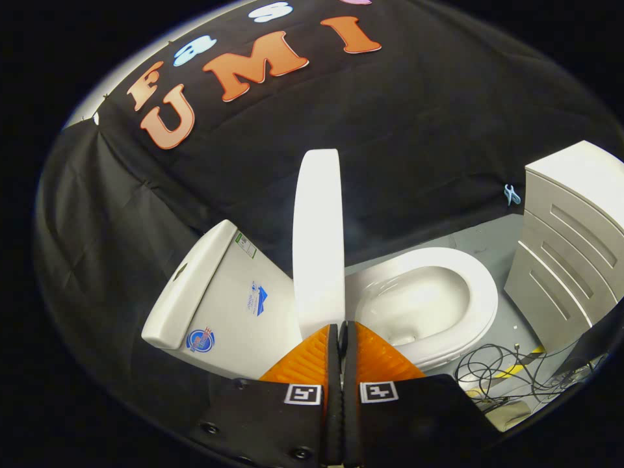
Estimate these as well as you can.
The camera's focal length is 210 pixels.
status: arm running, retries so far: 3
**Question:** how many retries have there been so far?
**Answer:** there have been 3 retries so far.

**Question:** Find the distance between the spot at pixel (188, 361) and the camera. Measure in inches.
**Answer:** around 8.9 in

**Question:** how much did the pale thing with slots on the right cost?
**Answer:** can't tell from a photo

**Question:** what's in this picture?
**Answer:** a gripper with orange fingers is in front of a white toilet with its lid up, with black fabric and big colorful letters behind it and a pale slotted unit and some cables on the right.

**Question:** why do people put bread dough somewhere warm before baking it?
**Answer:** warmth helps the yeast work faster so the dough rises.

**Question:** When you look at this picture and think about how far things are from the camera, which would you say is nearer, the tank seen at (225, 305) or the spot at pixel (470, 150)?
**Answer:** the tank seen at (225, 305)

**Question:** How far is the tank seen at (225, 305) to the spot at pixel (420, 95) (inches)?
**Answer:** around 39.8 in

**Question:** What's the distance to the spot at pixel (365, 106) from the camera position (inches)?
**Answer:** around 26.3 in

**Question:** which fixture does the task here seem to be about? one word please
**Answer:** toilet

